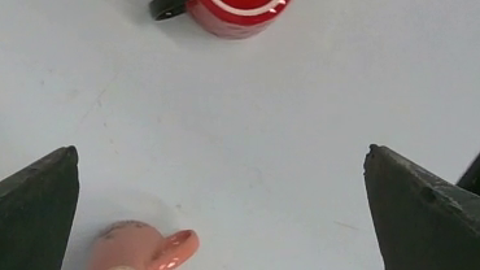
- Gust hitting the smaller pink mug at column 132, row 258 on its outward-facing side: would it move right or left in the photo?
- right
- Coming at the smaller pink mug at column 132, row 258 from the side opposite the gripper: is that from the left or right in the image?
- left
